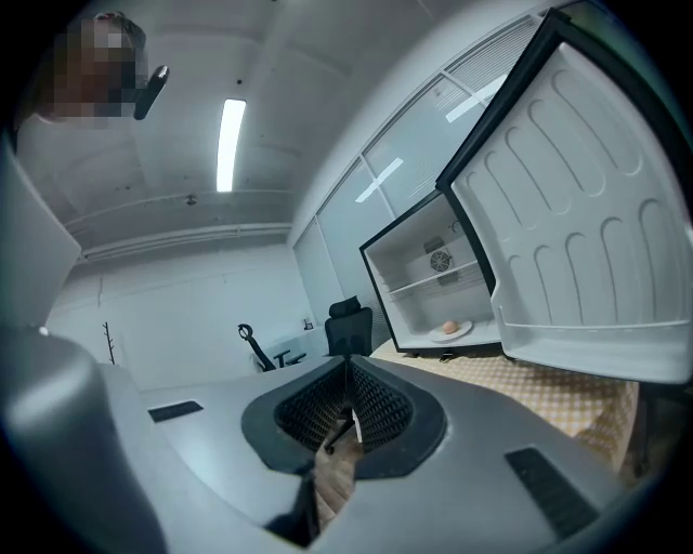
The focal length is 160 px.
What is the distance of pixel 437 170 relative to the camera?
0.983 m

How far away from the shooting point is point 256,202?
9.158 ft

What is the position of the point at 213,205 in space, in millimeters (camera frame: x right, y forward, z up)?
(-2467, 2378, 1345)

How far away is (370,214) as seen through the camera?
61.01 inches

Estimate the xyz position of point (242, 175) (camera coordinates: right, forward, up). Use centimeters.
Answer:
(-182.8, 227.5, 176.7)

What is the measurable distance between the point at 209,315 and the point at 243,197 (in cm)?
213.0

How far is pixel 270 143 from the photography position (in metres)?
1.964

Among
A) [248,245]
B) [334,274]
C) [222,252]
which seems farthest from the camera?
[248,245]

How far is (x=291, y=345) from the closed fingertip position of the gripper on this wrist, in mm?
2485

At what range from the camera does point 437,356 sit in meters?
0.480

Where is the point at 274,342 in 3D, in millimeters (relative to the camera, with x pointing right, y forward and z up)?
(-1185, 2424, -1045)

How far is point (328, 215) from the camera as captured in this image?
2.075 m

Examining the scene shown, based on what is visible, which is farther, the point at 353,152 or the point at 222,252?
the point at 222,252

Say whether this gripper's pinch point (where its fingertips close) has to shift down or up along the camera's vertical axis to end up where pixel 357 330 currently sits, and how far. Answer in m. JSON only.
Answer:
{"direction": "down", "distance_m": 0.412}

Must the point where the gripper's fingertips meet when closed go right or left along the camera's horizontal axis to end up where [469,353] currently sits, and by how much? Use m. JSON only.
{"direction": "right", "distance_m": 0.376}

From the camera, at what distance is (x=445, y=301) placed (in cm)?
62.2

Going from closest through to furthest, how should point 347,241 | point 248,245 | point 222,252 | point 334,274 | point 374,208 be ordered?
point 374,208, point 347,241, point 334,274, point 222,252, point 248,245

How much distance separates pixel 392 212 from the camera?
135.9 cm

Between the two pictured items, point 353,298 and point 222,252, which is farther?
point 222,252

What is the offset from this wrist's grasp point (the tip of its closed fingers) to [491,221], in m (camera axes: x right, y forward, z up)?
(0.283, 0.141, 0.163)

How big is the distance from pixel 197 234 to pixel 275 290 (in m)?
1.612

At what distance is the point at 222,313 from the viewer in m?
2.238

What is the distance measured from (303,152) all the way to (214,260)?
7.792ft

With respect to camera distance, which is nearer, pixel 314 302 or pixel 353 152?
pixel 353 152

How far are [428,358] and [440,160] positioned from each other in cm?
128.3

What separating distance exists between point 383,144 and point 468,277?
1440mm

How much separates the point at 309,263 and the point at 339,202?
1.205m
